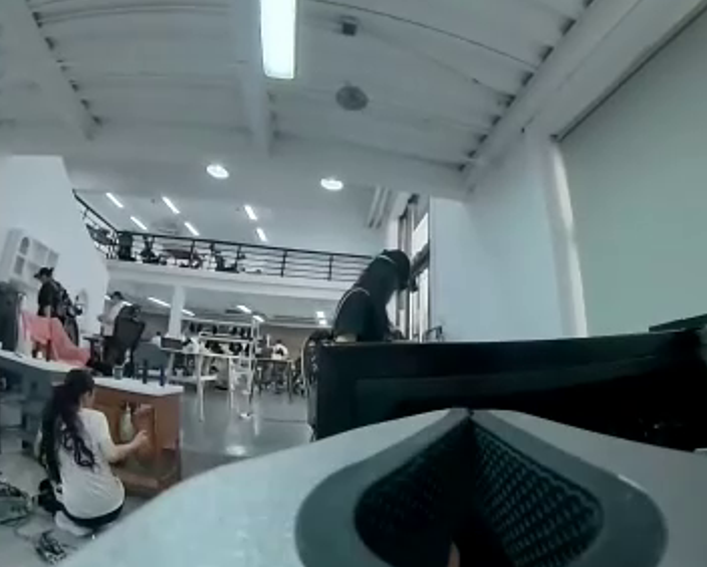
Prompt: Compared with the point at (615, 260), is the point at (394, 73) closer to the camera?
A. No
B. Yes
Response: A

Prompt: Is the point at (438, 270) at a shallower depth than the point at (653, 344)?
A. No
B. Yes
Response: A

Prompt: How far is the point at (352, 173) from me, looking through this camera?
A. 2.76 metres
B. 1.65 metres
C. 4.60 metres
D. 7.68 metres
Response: A

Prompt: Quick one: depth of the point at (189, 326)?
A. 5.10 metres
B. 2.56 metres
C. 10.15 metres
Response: A

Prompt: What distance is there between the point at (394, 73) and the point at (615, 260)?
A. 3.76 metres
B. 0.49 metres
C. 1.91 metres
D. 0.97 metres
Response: C

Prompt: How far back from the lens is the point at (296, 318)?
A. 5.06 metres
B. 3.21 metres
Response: A

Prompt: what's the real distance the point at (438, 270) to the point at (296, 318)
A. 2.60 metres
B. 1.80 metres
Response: A

